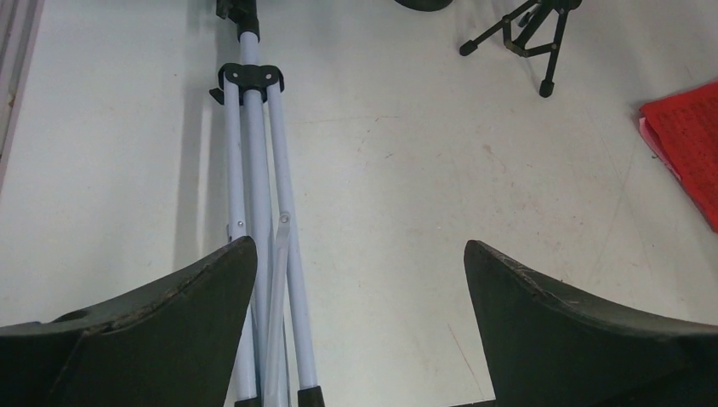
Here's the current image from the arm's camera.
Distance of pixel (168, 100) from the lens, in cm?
39.5cm.
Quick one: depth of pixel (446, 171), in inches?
16.5in.
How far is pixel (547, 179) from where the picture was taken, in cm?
43.7cm.
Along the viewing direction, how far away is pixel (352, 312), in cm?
35.2cm.
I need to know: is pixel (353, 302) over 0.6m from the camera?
No.
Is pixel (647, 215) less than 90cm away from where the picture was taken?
Yes.
